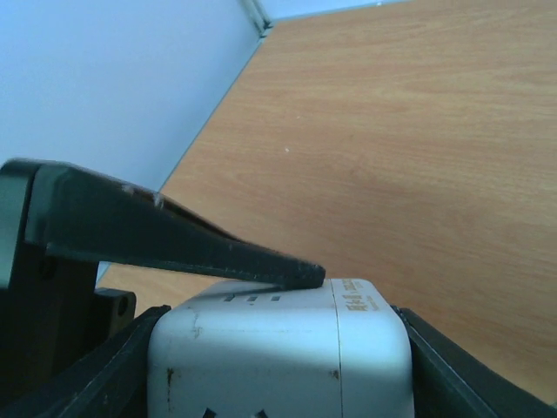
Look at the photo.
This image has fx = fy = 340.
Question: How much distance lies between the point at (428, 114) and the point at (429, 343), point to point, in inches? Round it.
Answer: The distance is about 15 in.

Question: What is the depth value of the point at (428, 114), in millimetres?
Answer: Around 396 mm.

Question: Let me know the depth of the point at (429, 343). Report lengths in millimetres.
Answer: 69 mm.

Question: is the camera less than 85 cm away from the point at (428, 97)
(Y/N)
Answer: Y

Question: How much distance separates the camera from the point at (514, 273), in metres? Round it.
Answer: Looks like 0.27 m.

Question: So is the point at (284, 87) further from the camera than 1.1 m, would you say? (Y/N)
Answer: N

